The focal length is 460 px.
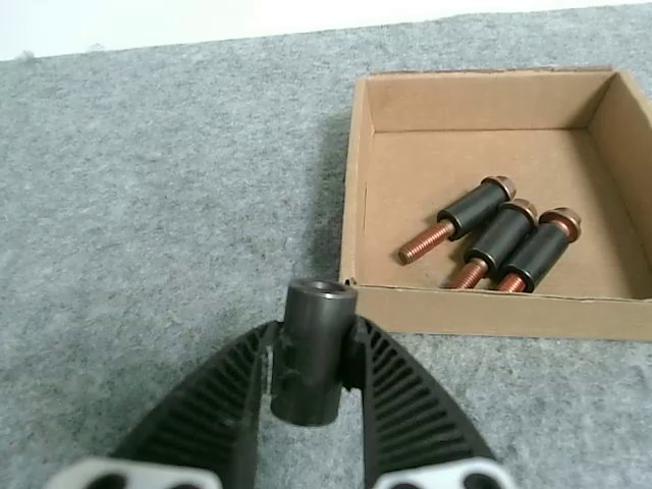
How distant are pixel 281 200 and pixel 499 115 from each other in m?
0.147

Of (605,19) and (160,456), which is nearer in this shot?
(160,456)

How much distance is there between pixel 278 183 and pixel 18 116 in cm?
22.7

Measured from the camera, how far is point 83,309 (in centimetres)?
23.2

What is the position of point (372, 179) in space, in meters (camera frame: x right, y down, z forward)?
(0.021, -0.039, 0.277)

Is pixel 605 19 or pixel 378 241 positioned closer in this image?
pixel 378 241

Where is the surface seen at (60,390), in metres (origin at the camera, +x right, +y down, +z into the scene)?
(-0.123, 0.065, 0.204)

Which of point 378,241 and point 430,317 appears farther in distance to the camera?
point 378,241

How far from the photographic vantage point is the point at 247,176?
0.289 m

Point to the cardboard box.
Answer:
[488,311]

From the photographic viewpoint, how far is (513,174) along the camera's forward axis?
271 mm

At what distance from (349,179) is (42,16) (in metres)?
0.347

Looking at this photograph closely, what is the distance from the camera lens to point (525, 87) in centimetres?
27.5

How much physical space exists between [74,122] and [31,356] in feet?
0.639

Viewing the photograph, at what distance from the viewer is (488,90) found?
278mm

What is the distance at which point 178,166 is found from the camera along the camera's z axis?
11.79 inches

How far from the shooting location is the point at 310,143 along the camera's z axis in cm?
30.7

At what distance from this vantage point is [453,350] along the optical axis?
204 mm
